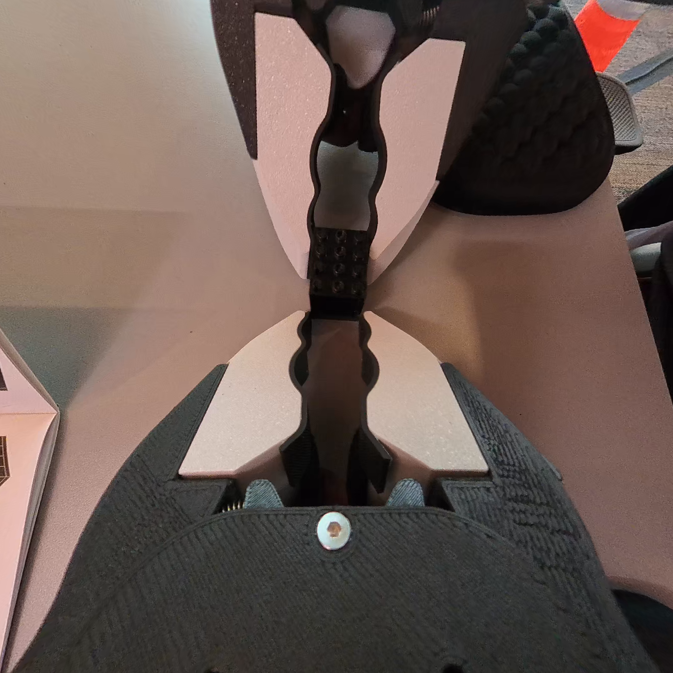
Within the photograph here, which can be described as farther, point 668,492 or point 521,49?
point 521,49

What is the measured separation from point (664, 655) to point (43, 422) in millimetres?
265

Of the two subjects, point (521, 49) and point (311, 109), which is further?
point (521, 49)

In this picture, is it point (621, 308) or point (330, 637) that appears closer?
point (330, 637)

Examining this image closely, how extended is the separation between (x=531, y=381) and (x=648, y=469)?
0.065 m

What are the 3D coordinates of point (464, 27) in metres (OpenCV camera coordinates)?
(0.041, -0.100, 0.091)

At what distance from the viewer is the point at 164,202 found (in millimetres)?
160

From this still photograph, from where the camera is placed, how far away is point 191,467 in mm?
64

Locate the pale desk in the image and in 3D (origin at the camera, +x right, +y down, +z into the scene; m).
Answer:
(127, 164), at (-0.122, -0.101, 0.165)

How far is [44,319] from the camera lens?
0.459 feet

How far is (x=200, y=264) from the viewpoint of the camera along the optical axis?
152 millimetres

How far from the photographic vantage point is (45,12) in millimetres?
191

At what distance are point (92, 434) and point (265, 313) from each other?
9.5 cm

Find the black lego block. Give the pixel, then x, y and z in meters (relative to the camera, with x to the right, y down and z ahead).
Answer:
(338, 271), at (0.001, -0.028, 0.123)

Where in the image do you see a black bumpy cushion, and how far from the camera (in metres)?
(546, 120), 0.162 metres

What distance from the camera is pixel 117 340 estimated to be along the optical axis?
13.9 centimetres

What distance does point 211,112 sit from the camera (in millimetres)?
177

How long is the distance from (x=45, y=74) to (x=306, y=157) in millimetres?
208

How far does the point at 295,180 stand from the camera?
11.4 centimetres

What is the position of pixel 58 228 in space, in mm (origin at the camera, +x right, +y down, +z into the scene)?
(-150, -58, 153)
